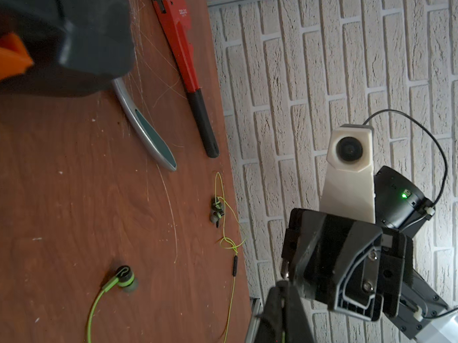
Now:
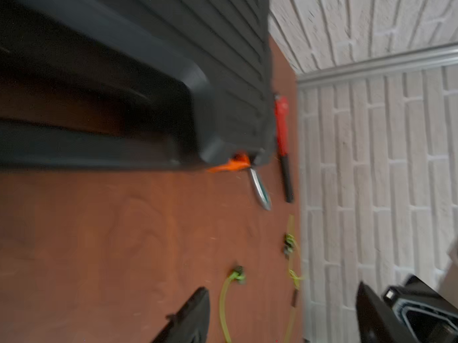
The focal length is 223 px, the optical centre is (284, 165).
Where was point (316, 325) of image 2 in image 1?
[264, 282]
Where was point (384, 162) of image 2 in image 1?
[323, 99]
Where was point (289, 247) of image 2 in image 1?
[219, 212]
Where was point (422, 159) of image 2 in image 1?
[361, 92]
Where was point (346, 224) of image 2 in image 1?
[286, 174]
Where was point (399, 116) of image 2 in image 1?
[337, 42]
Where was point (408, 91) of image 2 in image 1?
[344, 10]
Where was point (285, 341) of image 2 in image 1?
[227, 317]
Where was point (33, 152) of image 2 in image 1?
moved
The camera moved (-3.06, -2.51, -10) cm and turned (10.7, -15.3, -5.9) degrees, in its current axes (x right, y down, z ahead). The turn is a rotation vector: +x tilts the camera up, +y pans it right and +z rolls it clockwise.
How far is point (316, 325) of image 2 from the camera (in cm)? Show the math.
Match in image 1: (264, 282)
Lens distortion: small, but non-square pixels can throw off triangulation
Estimated depth ≈ 63.8 cm
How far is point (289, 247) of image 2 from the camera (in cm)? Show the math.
Match in image 1: (219, 212)
Lens distortion: small, but non-square pixels can throw off triangulation
Estimated depth ≈ 48.2 cm
